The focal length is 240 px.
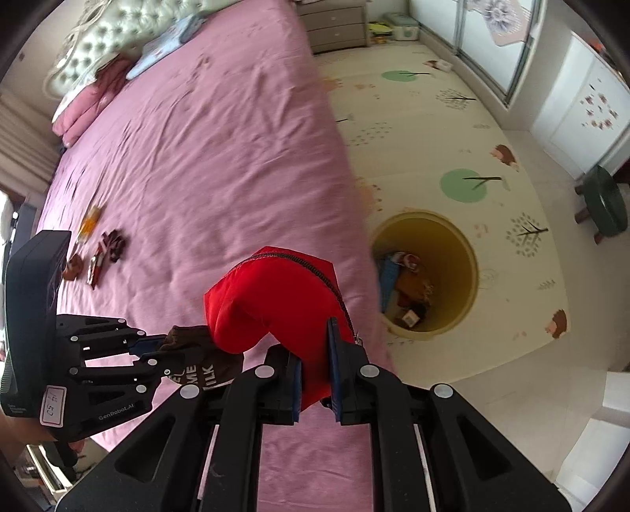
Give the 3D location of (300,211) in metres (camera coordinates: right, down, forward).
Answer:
(-0.017, -0.069, 0.309)

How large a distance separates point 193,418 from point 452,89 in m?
1.525

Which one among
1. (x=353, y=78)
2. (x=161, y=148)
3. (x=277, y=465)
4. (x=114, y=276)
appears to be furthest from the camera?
(x=353, y=78)

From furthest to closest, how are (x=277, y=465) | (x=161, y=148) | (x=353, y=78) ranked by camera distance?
(x=353, y=78) > (x=161, y=148) > (x=277, y=465)

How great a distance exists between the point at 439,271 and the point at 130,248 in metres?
0.779

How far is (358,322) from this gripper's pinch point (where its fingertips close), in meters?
0.146

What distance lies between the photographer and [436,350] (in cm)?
68.3

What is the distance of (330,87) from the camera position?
1034mm

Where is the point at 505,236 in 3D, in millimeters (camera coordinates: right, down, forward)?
(725, -106, 697)

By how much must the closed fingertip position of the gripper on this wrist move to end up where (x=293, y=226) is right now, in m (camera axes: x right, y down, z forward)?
(-0.026, -0.085, 0.175)

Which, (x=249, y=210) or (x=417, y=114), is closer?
(x=249, y=210)

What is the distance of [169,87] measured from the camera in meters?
0.539

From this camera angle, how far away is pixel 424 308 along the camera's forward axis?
2.225 ft

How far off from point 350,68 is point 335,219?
1332 millimetres

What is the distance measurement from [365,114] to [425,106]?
12.41 inches

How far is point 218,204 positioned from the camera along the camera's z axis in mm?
337

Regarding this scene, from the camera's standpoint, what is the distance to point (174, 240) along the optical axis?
342mm

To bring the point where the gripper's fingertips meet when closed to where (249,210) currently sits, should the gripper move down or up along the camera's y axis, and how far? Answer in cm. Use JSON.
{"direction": "up", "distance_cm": 11.2}

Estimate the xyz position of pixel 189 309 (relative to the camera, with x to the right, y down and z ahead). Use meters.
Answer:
(-0.172, 0.062, 0.303)

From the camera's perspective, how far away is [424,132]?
0.863 m

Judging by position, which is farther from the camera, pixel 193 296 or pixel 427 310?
pixel 427 310

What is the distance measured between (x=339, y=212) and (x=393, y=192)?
619 mm

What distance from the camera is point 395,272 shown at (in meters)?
0.711

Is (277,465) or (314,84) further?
(314,84)

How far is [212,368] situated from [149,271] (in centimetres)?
26.3

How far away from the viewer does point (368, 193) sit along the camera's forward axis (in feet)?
2.786

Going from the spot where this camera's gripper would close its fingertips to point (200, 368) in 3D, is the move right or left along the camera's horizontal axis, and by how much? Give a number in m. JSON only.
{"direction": "left", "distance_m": 0.094}
